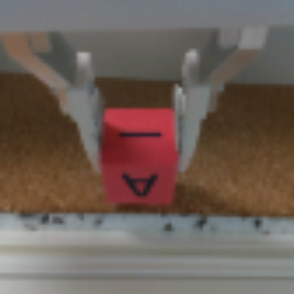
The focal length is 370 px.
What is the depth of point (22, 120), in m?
0.30
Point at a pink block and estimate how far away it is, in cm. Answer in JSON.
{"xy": [141, 155], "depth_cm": 17.0}
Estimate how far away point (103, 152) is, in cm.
17.1
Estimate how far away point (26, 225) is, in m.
0.19
